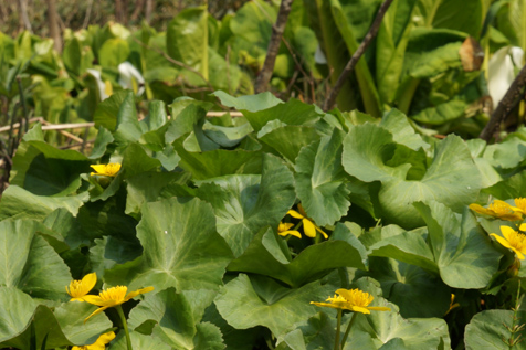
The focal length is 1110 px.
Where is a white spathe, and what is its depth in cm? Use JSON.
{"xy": [503, 71], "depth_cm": 129.7}
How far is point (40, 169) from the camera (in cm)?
81.9
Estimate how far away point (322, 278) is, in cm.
71.0
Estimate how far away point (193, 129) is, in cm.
80.4
